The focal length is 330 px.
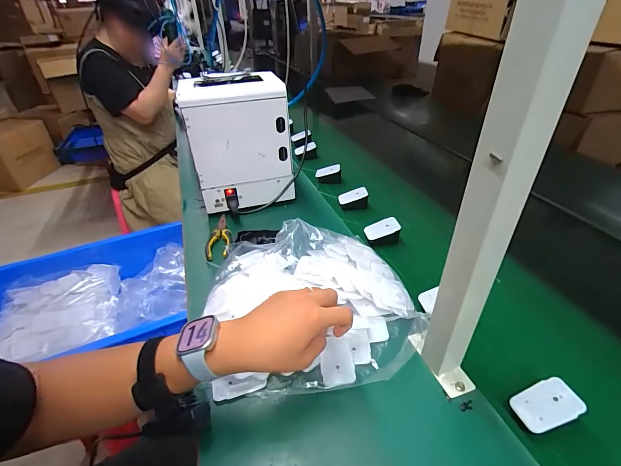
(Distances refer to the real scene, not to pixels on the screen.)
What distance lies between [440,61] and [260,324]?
7.040ft

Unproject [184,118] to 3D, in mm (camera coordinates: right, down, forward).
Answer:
(-246, -224, 652)

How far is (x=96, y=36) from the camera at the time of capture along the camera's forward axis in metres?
1.272

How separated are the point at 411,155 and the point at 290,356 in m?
2.383

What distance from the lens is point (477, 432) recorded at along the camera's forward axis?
1.264ft

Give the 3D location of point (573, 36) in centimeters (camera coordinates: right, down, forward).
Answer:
(18.0, -13.4, 22.7)

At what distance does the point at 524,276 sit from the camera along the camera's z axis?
615mm

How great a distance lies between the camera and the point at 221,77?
0.707 meters

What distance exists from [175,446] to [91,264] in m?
0.634

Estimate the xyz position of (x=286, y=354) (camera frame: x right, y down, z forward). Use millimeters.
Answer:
(-25, 129, 352)

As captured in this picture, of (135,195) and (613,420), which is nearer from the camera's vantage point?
(613,420)

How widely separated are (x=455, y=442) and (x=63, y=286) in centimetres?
92.9

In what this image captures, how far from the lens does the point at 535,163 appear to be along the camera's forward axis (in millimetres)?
287

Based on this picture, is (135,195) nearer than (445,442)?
No

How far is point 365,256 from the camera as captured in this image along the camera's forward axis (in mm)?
600

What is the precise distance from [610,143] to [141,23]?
6.209ft

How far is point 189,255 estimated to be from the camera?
705mm

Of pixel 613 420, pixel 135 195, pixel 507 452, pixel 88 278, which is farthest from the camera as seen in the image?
pixel 135 195

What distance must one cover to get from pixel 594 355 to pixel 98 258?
3.663 feet

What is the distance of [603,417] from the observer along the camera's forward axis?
1.370 ft

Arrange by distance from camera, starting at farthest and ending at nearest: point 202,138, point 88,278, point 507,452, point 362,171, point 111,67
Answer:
point 111,67 > point 362,171 > point 88,278 > point 202,138 > point 507,452

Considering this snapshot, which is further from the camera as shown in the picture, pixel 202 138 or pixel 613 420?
pixel 202 138

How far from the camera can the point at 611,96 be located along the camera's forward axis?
1.306 meters
